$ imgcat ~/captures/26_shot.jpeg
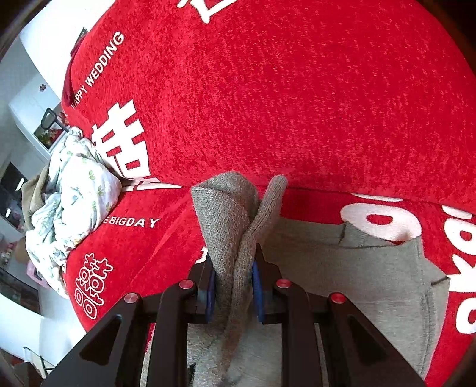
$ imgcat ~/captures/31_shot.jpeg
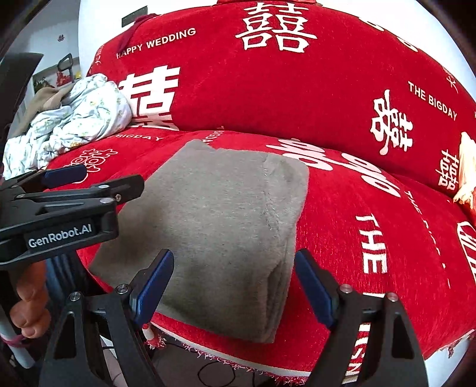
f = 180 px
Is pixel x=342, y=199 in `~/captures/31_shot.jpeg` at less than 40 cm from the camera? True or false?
True.
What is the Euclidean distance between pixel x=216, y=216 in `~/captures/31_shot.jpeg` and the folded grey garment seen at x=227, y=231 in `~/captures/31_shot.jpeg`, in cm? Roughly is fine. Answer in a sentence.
The direct distance between pixel x=216, y=216 in `~/captures/31_shot.jpeg` and the folded grey garment seen at x=227, y=231 in `~/captures/31_shot.jpeg` works out to 2 cm.
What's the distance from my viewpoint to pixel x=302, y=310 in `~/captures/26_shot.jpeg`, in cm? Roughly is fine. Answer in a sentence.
The image puts pixel x=302, y=310 in `~/captures/26_shot.jpeg` at a depth of 6 cm.
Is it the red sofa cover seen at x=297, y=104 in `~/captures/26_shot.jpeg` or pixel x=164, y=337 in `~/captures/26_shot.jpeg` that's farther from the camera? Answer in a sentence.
Of the pair the red sofa cover seen at x=297, y=104 in `~/captures/26_shot.jpeg` and pixel x=164, y=337 in `~/captures/26_shot.jpeg`, the one farther out is the red sofa cover seen at x=297, y=104 in `~/captures/26_shot.jpeg`.
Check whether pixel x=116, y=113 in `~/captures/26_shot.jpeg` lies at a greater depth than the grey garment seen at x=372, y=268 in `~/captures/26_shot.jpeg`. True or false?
True.
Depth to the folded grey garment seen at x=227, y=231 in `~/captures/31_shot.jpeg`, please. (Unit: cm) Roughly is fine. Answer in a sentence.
The distance from the camera to the folded grey garment seen at x=227, y=231 in `~/captures/31_shot.jpeg` is 17 cm.
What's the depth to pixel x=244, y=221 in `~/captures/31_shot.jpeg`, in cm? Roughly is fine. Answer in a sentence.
The distance from the camera to pixel x=244, y=221 in `~/captures/31_shot.jpeg` is 18 cm.
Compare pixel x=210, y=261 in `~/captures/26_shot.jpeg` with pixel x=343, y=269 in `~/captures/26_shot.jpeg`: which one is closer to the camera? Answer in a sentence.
For pixel x=210, y=261 in `~/captures/26_shot.jpeg` versus pixel x=343, y=269 in `~/captures/26_shot.jpeg`, closer to the camera is pixel x=210, y=261 in `~/captures/26_shot.jpeg`.
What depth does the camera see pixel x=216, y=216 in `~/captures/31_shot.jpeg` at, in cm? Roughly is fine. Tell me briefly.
Pixel x=216, y=216 in `~/captures/31_shot.jpeg` appears at a camera distance of 18 cm.
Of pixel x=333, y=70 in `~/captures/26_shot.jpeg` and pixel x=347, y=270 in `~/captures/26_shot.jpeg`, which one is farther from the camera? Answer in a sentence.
Comparing how far pixel x=347, y=270 in `~/captures/26_shot.jpeg` and pixel x=333, y=70 in `~/captures/26_shot.jpeg` are from the camera, the farther is pixel x=347, y=270 in `~/captures/26_shot.jpeg`.
